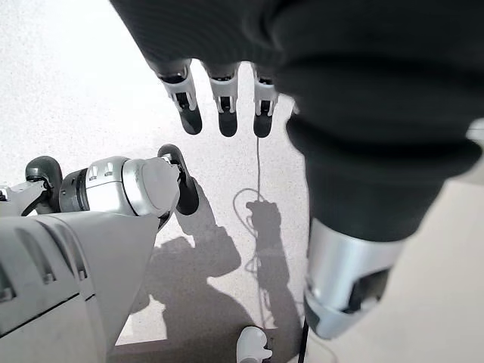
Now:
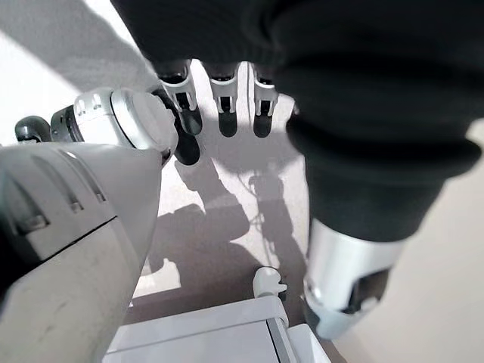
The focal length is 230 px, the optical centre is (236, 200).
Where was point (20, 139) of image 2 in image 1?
[28, 179]
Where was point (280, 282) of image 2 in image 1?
[265, 346]
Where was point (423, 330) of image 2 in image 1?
out of view
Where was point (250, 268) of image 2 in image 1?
[238, 326]
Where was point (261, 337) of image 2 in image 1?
out of view
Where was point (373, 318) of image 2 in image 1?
out of view
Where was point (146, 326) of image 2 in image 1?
out of view
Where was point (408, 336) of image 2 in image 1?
out of view
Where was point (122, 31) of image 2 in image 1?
[143, 94]
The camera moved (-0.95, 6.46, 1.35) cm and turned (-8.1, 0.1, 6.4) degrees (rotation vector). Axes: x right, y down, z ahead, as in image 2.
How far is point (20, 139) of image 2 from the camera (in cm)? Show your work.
In image 1: (28, 179)
Lens distortion: too large to triangulate
Estimated depth: about 52.0 cm
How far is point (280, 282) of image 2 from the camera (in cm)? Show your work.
In image 1: (265, 346)
Lens distortion: small
Corrected for the turn = (265, 346) rotated by (8.1, -0.1, -6.4) degrees = (276, 300)
Parallax in y = 300 - 282 = 18 px
Pixels from centre = 300 - 200 = 100 px
Depth = (focal length * move down - pixels from centre * move ahead) / parallax = (230 * 6.46 - 100 * 1.35) / 18 = (1485.8 - 135) / 18 = 1350.8 / 18 = 75.0 cm
